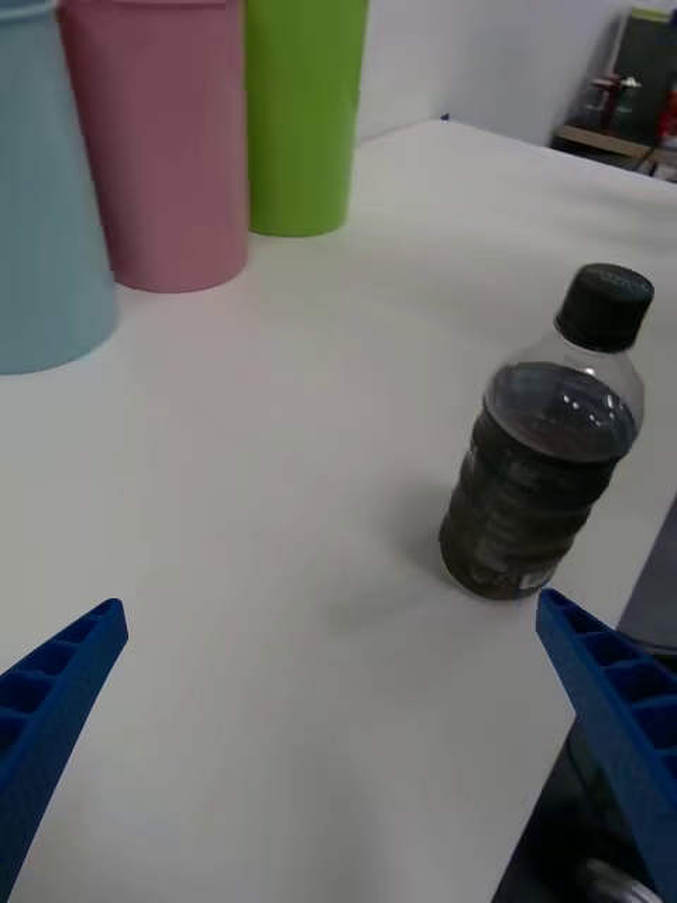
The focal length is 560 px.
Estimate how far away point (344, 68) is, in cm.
52.9
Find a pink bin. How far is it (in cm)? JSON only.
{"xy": [164, 141], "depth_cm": 42.9}
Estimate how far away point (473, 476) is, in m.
0.277
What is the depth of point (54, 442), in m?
0.383
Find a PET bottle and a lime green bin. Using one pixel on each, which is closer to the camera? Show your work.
PET bottle: pixel (550, 459), depth ≈ 23.5 cm
Lime green bin: pixel (302, 113), depth ≈ 53.5 cm
Compare the depths: 23.5 < 53.5
Closer: PET bottle
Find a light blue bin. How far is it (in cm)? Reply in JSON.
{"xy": [43, 198], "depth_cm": 36.2}
